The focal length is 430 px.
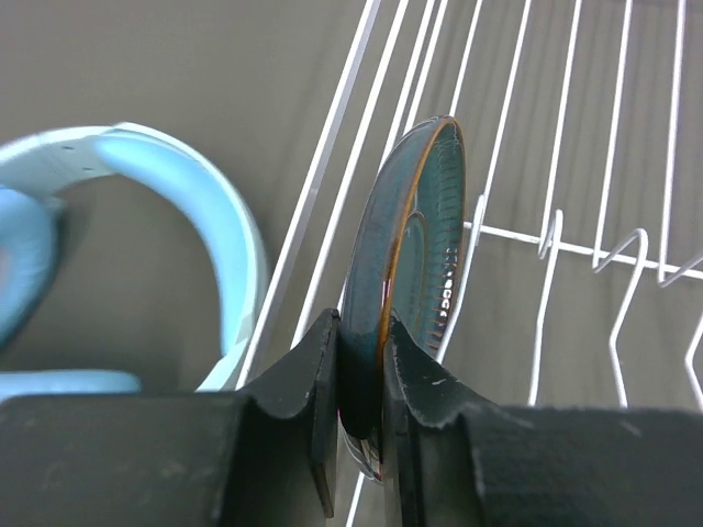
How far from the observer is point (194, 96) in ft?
0.959

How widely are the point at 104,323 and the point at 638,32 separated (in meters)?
0.379

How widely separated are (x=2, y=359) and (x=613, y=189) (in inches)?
14.55

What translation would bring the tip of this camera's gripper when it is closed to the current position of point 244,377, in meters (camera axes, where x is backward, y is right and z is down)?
(-0.064, -0.057, 0.037)

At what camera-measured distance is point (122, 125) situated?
23.2cm

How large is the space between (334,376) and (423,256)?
10.9cm

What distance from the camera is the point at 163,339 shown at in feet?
0.796

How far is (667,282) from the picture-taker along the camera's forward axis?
0.227 m

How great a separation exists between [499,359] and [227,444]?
0.697ft

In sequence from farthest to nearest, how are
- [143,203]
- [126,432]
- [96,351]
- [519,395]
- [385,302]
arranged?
[143,203], [96,351], [519,395], [385,302], [126,432]

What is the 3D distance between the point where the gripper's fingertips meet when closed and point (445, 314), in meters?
0.082

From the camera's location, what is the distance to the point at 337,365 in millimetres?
110

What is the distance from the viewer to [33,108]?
0.989ft

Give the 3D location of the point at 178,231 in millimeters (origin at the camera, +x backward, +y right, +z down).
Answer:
(-260, -108, -20)

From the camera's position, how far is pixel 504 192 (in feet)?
0.826

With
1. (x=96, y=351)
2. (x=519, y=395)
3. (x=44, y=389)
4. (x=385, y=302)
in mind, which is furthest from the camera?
(x=96, y=351)

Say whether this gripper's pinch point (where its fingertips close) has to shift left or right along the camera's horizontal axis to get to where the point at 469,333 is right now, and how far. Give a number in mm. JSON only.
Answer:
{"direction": "right", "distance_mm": 60}

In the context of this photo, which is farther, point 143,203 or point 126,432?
point 143,203

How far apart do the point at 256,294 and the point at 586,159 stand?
20.5 centimetres

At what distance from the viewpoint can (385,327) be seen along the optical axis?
108 millimetres

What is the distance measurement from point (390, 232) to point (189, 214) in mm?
166

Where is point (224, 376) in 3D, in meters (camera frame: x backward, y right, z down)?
(-0.197, -0.061, 0.051)

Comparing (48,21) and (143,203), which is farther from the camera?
(48,21)

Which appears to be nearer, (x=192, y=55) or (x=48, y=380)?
(x=48, y=380)

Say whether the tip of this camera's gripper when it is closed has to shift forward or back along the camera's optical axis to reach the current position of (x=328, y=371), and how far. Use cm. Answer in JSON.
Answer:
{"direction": "back", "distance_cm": 5.7}

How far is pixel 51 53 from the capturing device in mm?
315

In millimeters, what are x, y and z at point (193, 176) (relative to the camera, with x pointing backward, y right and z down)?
(-230, -88, -47)
